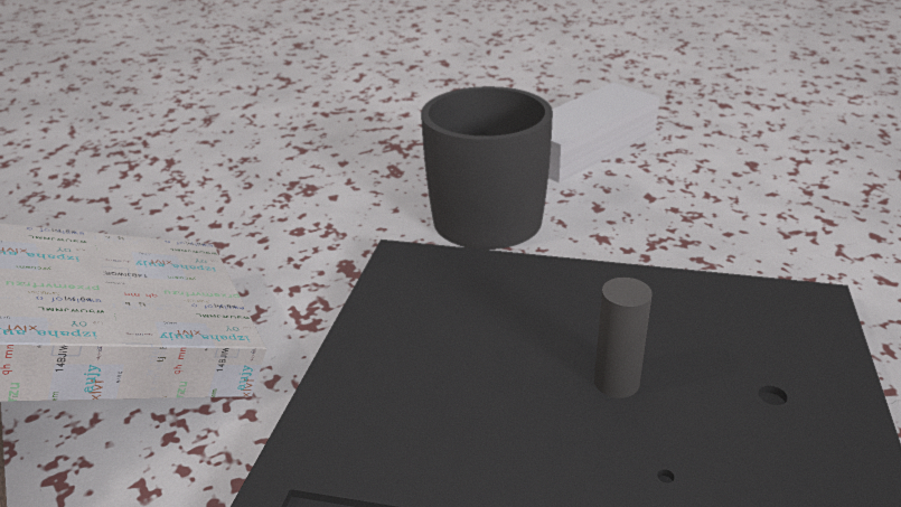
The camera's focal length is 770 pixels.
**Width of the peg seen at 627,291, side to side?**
0.016 m

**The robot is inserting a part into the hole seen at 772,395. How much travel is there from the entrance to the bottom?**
0.003 m

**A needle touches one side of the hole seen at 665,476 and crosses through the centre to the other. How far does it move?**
0.005 m

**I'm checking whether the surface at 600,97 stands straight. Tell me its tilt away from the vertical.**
90 degrees

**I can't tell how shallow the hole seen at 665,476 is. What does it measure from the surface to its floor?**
0.003 m

